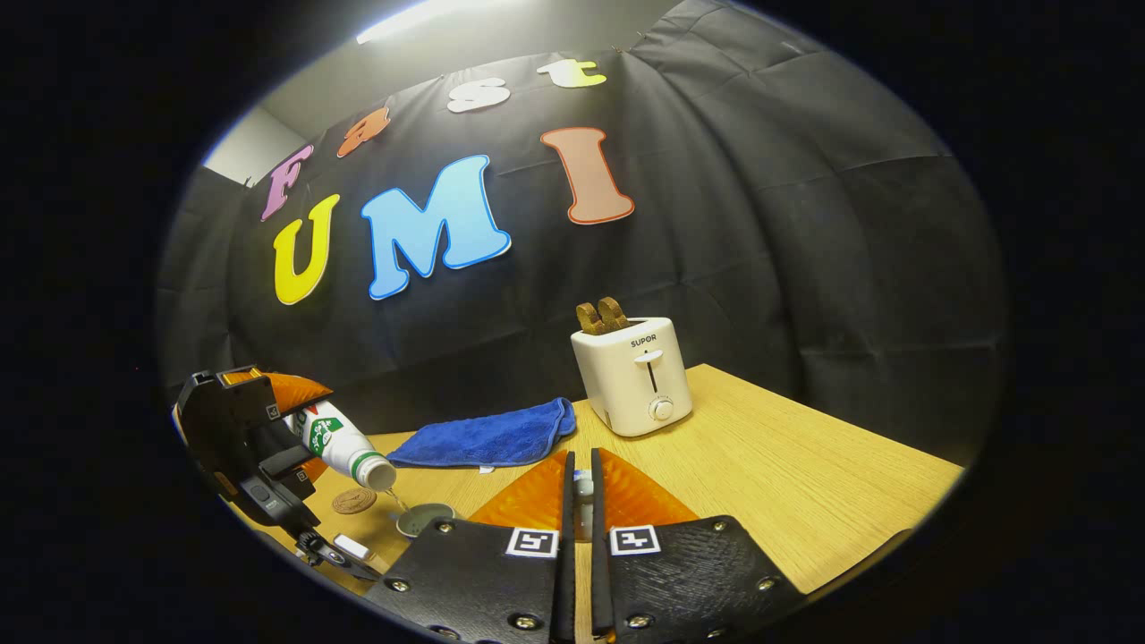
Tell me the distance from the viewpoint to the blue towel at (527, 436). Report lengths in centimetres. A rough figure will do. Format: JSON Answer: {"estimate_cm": 40}
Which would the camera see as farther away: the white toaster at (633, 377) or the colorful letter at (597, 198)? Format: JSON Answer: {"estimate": "colorful letter"}
